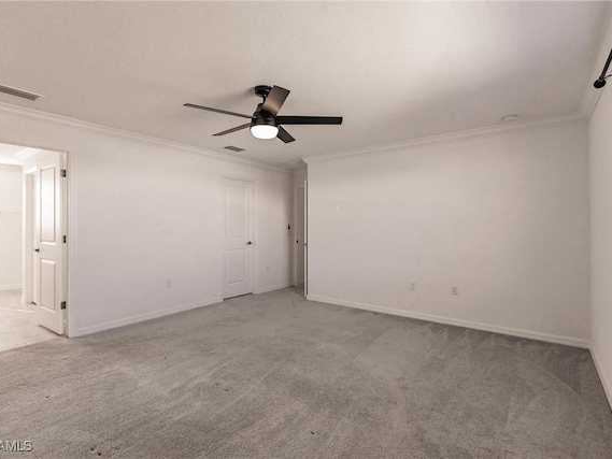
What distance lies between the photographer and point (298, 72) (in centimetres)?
251

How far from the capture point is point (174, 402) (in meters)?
2.30

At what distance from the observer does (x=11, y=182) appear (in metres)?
6.30

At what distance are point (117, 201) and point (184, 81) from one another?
217 centimetres

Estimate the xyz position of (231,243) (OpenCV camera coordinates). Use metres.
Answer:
(-1.32, 0.25, 5.64)

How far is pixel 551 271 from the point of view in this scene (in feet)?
11.8

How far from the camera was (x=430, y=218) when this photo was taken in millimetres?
4401

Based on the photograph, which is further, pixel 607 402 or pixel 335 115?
pixel 335 115

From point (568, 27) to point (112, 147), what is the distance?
4532 mm

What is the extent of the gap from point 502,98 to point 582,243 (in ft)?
5.97

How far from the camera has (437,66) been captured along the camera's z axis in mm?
2428

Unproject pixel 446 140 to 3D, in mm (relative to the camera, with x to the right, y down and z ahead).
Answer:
(1858, -1180, 4238)

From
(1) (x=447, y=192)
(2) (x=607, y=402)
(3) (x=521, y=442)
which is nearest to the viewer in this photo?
(3) (x=521, y=442)

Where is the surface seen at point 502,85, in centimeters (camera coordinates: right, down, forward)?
(169, -124, 277)

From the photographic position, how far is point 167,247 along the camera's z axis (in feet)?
15.1

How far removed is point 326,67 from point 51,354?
147 inches

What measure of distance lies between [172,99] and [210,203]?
2.35m

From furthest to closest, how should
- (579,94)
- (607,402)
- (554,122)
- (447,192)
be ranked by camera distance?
(447,192) > (554,122) > (579,94) > (607,402)

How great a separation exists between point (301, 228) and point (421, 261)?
9.59ft

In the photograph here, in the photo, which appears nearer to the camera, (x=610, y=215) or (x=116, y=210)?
(x=610, y=215)

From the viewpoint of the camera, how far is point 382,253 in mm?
4831

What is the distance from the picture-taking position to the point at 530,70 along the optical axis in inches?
98.1

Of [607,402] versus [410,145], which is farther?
[410,145]
